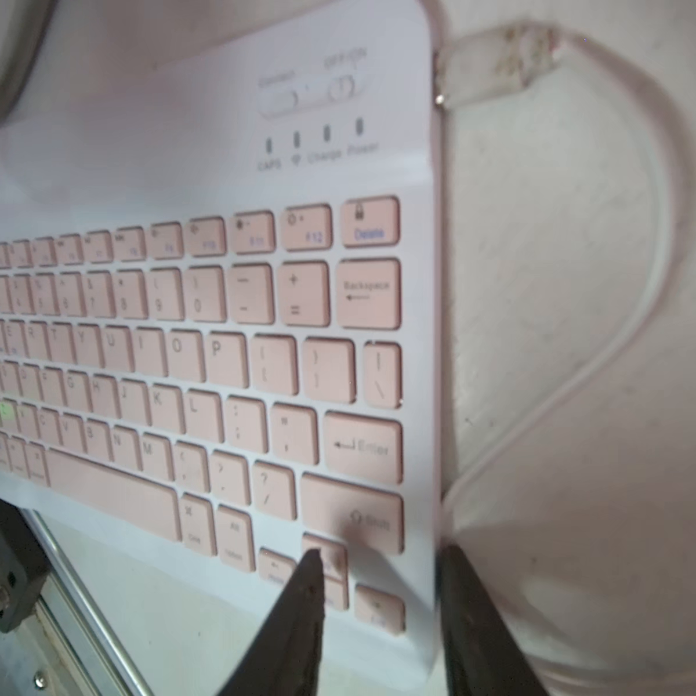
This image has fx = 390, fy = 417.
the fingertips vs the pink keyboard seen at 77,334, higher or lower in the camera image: Lower.
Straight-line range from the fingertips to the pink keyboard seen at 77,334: 136 mm.
